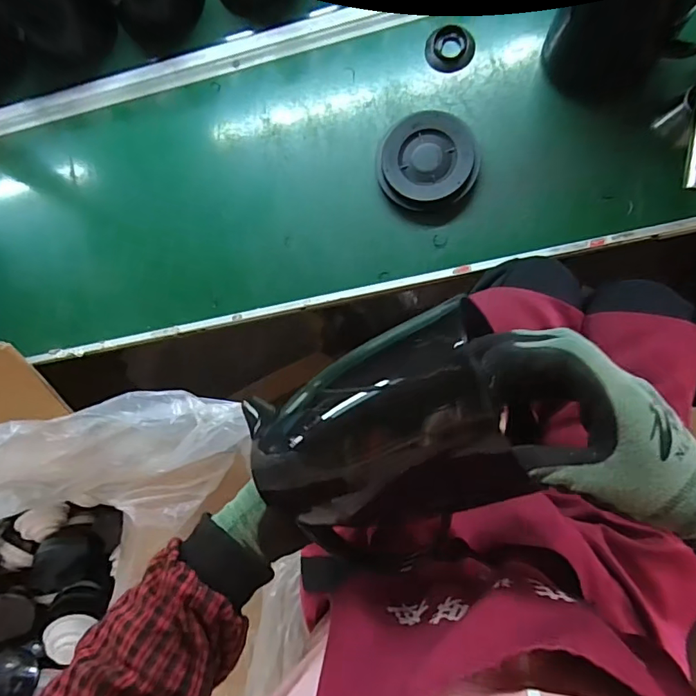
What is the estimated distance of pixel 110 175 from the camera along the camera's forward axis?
2.190 feet

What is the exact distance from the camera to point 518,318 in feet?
1.721

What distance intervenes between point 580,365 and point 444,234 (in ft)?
1.158

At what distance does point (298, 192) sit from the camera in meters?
0.621

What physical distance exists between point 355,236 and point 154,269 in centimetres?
27.7

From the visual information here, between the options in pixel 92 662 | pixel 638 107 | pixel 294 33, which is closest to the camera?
pixel 92 662

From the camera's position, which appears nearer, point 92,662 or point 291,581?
point 92,662

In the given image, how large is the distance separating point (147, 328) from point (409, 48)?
1.597ft

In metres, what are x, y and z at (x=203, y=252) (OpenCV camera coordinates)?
(-0.191, -0.126, 0.638)

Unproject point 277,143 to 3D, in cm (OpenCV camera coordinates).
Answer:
(-9.0, -26.2, 61.8)

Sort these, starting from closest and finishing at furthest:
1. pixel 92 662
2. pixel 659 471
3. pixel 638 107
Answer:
pixel 659 471 < pixel 92 662 < pixel 638 107

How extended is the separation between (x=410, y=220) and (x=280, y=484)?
35.7 centimetres

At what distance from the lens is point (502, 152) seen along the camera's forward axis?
573 mm

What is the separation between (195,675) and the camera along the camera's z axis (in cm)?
35.1

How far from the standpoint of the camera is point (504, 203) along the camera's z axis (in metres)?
0.574

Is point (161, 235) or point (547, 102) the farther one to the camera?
point (161, 235)

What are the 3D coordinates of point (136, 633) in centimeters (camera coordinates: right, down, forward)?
(-15.5, 20.8, 35.2)

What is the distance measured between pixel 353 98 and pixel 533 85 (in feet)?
0.698

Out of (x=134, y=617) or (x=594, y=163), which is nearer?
(x=134, y=617)

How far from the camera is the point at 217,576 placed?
37.6 cm

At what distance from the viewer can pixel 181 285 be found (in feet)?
2.117

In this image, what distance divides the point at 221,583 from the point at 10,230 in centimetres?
60.7

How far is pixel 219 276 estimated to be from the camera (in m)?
0.639
